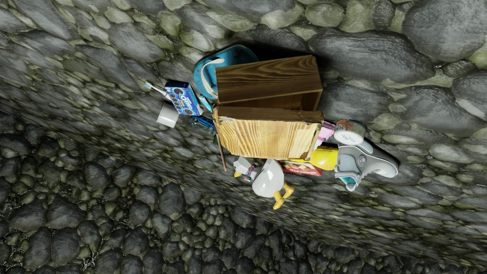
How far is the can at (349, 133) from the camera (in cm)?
102.4
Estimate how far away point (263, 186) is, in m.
1.324
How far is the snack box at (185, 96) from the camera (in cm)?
117.8
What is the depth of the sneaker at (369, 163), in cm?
111.4
